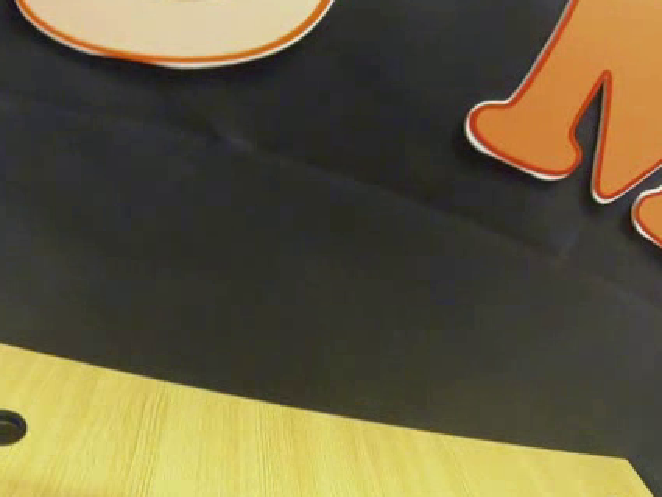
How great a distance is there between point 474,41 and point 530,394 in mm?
519

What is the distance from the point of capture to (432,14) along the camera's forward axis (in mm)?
347

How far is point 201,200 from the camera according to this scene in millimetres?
435

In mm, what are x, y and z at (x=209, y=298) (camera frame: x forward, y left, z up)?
(497, 124, -56)

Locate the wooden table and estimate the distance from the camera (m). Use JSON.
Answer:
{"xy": [256, 468], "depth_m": 0.499}

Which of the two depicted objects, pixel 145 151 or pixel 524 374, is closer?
pixel 145 151

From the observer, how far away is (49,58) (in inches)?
13.61

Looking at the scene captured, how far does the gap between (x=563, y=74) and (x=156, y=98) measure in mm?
342

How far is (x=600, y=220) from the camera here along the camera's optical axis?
1.563ft

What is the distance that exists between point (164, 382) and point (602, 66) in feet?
2.087

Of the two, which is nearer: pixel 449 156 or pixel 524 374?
pixel 449 156

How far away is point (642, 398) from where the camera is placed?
26.08 inches

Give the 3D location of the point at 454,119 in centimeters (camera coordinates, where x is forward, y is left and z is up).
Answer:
(40.5, -10.5, 12.8)

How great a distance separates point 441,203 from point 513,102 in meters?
0.127

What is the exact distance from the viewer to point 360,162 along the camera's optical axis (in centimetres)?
42.5

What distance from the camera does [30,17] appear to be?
313mm

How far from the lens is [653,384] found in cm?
64.5
